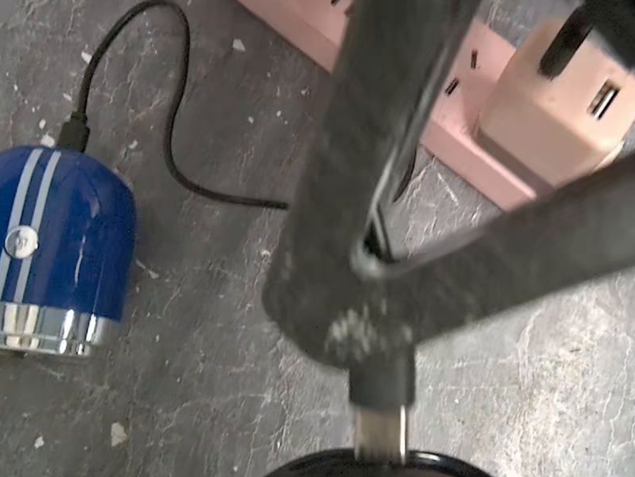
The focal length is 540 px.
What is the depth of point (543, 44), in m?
0.16
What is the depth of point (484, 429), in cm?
21.0
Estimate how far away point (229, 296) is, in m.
0.21
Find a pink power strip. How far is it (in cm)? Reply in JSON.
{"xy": [304, 11], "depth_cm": 20.3}
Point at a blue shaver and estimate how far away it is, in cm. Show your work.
Location: (37, 278)
Edges: (24, 353), (55, 148)
Size in pixels = √((55 − 24)² + (353 − 148)²) = 207 px
Physical size ≈ 6.6 cm
Depth = focal length × physical size ÷ size in pixels = 540 × 6.6 ÷ 207 = 17.2 cm
